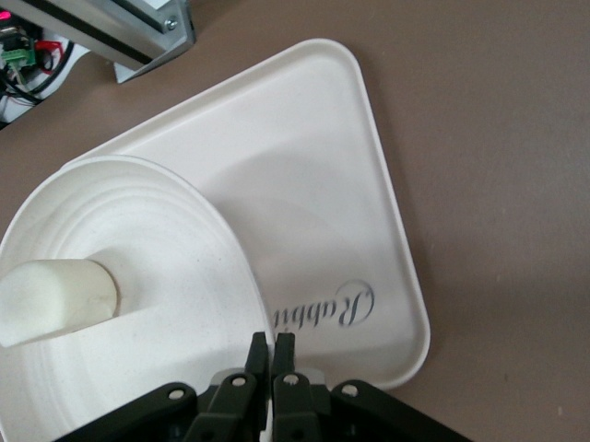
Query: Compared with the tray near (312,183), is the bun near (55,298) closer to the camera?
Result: yes
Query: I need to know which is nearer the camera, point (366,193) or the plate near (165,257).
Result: the plate near (165,257)
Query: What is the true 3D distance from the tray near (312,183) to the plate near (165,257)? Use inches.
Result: 4.1 in
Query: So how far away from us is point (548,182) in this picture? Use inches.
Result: 7.3 in
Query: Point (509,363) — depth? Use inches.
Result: 7.6 in
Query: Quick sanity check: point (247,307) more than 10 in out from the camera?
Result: no
